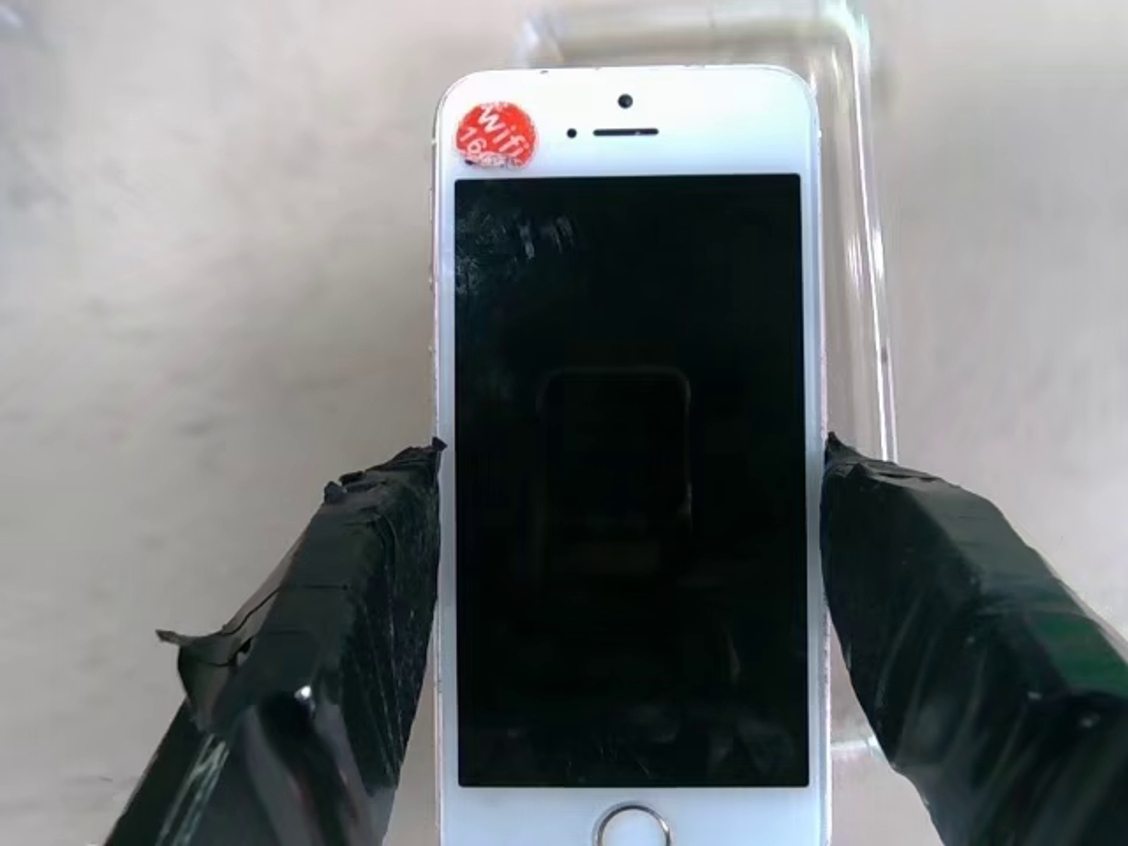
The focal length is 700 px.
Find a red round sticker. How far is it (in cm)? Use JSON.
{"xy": [496, 131], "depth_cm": 9.6}
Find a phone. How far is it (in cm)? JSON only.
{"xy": [628, 474], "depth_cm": 9.3}
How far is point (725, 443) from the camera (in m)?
0.09
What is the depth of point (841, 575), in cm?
8.7
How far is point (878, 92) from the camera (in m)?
0.12
